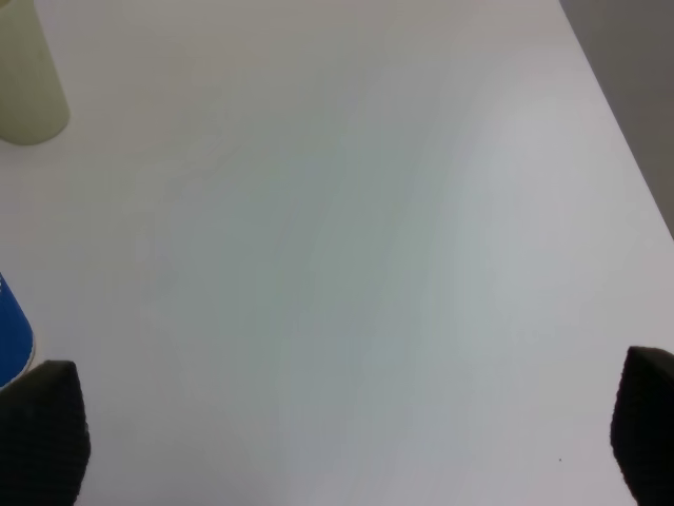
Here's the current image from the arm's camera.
- the spot at column 422, row 178 camera depth: 43.4 centimeters.
- the spot at column 145, row 129 camera depth: 46.2 centimeters.
- camera depth of the spot at column 476, row 92: 49.1 centimeters.
- depth order the spot at column 161, row 188 vs the spot at column 271, row 40 - farther: The spot at column 271, row 40.
- distance camera to the spot at column 66, row 178: 43.0 centimeters.
- the spot at column 228, row 116 range from camera: 47.1 centimeters.
- Euclidean distance the spot at column 476, row 92 to the spot at column 228, row 116: 19.0 centimeters.
- the spot at column 66, row 178 distance from the spot at column 161, row 188: 6.5 centimeters.
